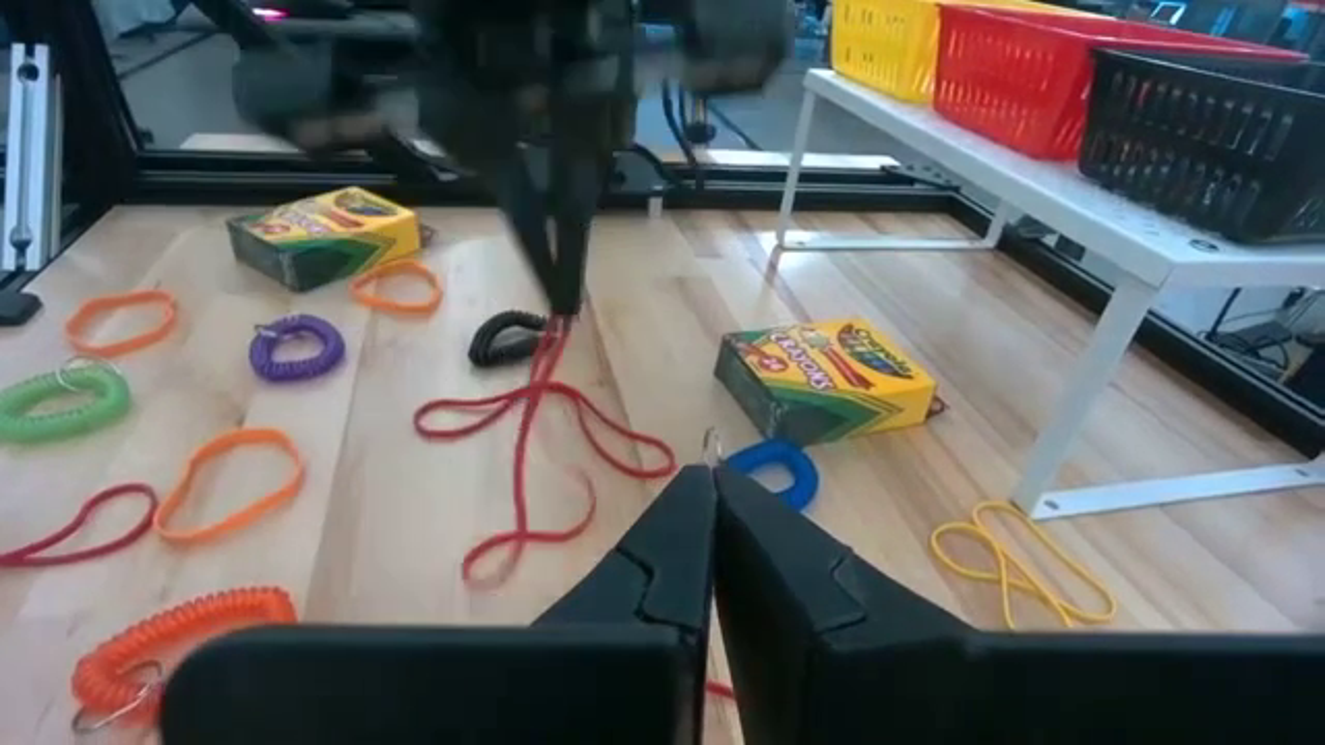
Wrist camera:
Question: Between the purple coil and the image centre, which has the smaller pixel x-coordinate, the centre or the object?
Answer: the object

Question: Suppose a fan blew on the purple coil from the side that faces the centre of the picture. Which way would it get pushed, right or left?
Answer: left

